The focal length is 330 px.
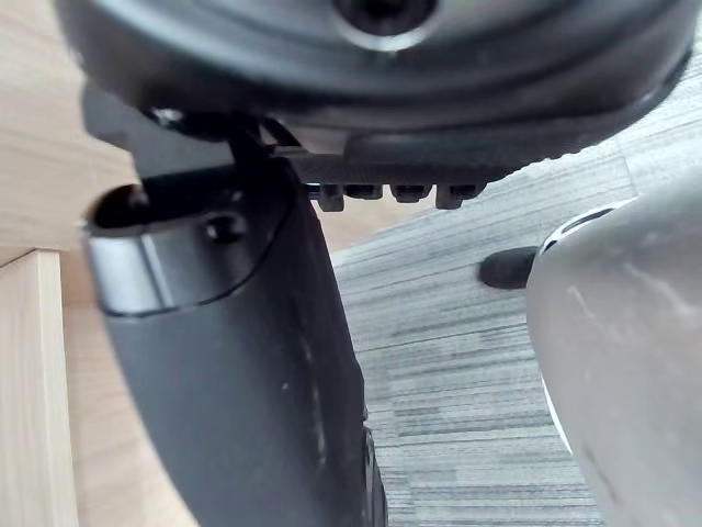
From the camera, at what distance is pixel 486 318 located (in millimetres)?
516

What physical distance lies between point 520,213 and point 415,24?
521mm

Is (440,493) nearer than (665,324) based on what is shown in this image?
No

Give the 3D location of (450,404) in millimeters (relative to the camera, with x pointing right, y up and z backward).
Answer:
(150, -221, -536)

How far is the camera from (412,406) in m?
0.56

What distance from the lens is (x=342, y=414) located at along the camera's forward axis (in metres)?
0.07

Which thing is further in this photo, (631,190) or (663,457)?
(631,190)

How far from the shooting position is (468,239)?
0.53m

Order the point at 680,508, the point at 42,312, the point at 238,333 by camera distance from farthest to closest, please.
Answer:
the point at 42,312 > the point at 680,508 > the point at 238,333

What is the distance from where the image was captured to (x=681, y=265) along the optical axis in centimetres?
11.8

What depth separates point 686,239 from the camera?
0.386 feet

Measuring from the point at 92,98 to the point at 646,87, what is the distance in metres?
0.09

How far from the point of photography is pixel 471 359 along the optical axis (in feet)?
1.72

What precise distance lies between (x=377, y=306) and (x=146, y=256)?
56.0cm

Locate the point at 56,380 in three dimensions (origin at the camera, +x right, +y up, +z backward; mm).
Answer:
(-231, -85, -248)

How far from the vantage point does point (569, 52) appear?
4.3 cm

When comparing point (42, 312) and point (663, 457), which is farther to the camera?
point (42, 312)

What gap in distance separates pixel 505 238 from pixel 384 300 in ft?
0.73

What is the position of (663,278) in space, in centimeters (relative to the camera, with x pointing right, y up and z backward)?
(11.7, -0.3, -12.5)

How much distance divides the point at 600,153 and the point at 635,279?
44.3 centimetres

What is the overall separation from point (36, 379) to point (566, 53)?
1.133 feet

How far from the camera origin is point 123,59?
45 millimetres

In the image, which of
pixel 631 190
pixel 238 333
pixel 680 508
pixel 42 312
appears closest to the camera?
pixel 238 333
